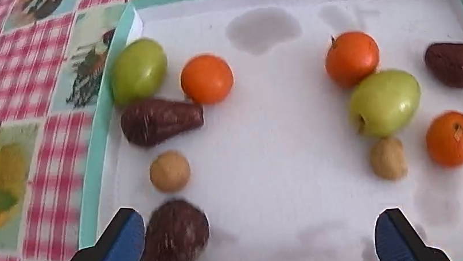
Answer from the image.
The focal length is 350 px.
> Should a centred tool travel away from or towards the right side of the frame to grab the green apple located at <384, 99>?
Towards
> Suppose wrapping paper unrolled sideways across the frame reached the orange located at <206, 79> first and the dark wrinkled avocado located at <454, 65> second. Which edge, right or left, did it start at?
Left
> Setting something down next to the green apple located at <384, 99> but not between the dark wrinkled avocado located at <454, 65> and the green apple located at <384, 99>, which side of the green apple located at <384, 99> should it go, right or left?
Left
